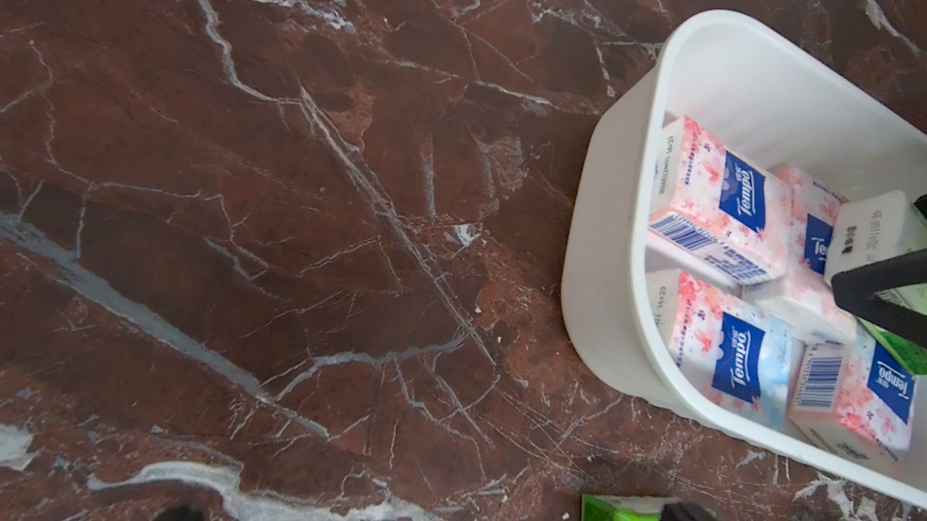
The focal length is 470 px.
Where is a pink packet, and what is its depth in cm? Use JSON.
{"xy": [797, 296], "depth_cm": 23.3}
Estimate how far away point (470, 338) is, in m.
0.21
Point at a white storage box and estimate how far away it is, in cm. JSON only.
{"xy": [731, 77], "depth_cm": 23.0}
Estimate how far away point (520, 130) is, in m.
0.23
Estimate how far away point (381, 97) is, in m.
0.21
